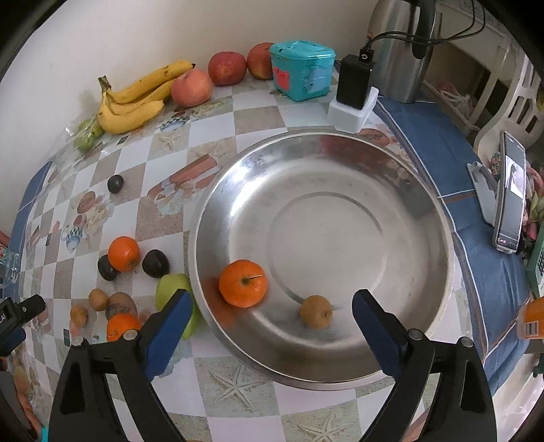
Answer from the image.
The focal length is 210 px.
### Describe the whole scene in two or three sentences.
A large metal bowl sits on a table covered with a checked, sea-themed cloth, with various fruits in and around it. Bananas, red apples and a teal container stand along the back, near a shiny metal appliance. Black gripper fingers reach in from the bottom of the picture.

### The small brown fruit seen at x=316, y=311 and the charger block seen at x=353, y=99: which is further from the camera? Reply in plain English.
Probably the charger block.

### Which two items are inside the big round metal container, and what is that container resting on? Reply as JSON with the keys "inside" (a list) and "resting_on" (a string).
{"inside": ["orange fruit", "small brown round fruit"], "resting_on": "table with a patterned cloth"}

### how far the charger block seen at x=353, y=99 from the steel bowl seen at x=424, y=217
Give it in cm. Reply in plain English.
I get 16.5 centimetres.

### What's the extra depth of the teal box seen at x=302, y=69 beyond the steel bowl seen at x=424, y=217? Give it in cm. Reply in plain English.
5.2 centimetres.

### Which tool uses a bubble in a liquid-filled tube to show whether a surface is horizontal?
It is a spirit level.

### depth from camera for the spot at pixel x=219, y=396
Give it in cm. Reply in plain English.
It's roughly 13.5 centimetres from the lens.

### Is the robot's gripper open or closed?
The gripper is open.

